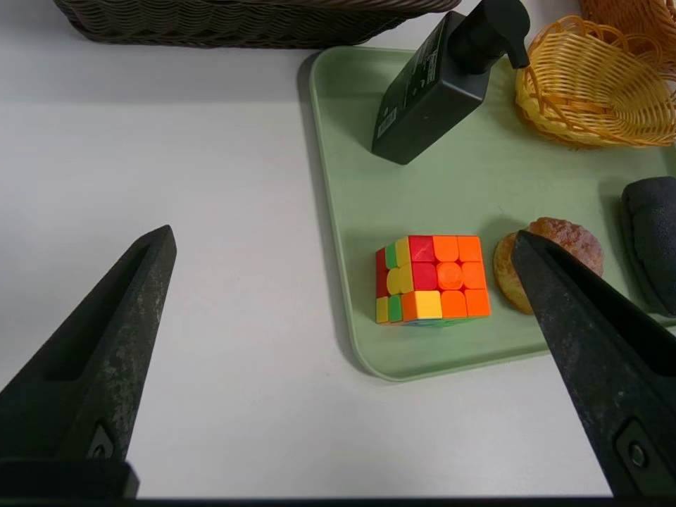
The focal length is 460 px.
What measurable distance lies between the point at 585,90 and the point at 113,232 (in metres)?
0.44

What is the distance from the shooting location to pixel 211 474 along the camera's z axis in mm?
277

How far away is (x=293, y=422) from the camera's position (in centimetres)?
30.1

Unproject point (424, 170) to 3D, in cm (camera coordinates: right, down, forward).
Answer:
(7.1, -6.9, 38.3)

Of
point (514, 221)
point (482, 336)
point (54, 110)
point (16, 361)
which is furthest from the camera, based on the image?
point (514, 221)

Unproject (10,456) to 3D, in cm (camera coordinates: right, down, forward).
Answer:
(-4.4, 2.7, 5.7)

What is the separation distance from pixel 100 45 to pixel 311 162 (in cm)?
17.7

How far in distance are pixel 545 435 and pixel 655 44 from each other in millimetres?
359

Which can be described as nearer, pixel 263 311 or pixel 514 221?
pixel 263 311

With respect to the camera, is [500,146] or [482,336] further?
[500,146]

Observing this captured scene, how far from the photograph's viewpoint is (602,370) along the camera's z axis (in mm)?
88

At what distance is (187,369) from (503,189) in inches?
11.76

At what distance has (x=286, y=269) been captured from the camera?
12.81 inches

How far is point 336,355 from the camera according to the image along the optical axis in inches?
12.69

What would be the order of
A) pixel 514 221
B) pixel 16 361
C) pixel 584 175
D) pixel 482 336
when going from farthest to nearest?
1. pixel 584 175
2. pixel 514 221
3. pixel 482 336
4. pixel 16 361

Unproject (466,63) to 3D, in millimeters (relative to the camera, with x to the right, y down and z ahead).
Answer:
(77, -114, 279)

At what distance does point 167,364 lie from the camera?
0.931 ft

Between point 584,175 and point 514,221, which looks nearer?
point 514,221

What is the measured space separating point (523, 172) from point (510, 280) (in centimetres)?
11.5

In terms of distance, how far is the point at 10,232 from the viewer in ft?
0.89

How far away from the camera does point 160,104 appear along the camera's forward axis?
1.063 ft

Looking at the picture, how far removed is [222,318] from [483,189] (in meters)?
0.24

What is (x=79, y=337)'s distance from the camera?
0.08 meters
